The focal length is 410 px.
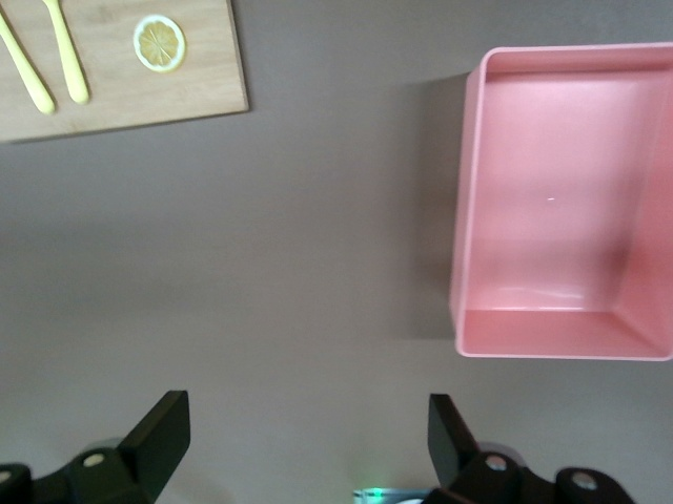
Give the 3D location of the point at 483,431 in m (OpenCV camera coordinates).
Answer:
(0.218, 0.270, 0.613)

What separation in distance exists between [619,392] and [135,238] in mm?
714

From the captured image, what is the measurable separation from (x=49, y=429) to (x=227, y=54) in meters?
0.67

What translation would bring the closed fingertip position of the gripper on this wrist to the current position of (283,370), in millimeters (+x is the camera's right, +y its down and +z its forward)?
(-72, 113, 439)

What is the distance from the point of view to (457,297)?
46.9 cm

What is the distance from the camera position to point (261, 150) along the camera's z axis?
50.4 cm

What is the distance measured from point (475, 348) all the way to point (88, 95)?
0.55 metres

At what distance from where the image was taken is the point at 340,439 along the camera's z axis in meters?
0.64

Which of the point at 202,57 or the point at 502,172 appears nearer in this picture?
the point at 202,57

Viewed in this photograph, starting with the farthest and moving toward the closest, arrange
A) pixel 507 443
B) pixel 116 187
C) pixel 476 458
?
1. pixel 507 443
2. pixel 116 187
3. pixel 476 458

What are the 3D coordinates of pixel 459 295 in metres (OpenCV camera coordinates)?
(0.135, 0.047, 0.459)

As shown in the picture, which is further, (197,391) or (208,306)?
(197,391)

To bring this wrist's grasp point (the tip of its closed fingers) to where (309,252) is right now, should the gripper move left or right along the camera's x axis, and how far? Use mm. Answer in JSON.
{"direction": "left", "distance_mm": 28}

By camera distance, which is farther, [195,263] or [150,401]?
[150,401]

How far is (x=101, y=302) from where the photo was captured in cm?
58.8

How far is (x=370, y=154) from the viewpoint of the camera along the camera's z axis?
497 mm

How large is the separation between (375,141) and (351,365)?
31.8 cm

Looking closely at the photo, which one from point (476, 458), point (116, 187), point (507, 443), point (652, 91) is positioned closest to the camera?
point (476, 458)

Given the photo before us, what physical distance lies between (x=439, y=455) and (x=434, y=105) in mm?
425

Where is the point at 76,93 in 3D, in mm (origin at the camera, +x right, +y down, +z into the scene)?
(-312, -190, 478)

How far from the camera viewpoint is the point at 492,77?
1.501ft

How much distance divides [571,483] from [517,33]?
481 millimetres

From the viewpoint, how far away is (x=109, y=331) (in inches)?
23.74

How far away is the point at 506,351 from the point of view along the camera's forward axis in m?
0.46

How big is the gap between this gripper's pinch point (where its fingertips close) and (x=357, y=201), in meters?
0.38

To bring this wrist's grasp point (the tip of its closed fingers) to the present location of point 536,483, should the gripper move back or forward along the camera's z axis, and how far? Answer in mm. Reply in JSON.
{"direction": "back", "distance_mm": 61}

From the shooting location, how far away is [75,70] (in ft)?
1.54
